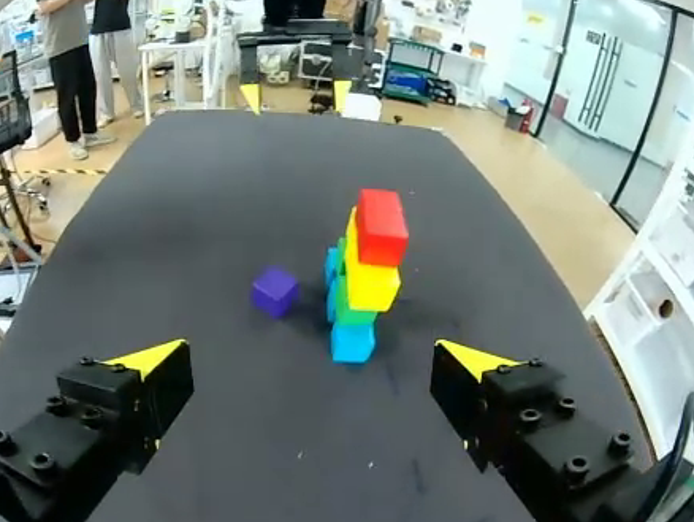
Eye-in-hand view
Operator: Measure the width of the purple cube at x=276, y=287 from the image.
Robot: 37 mm
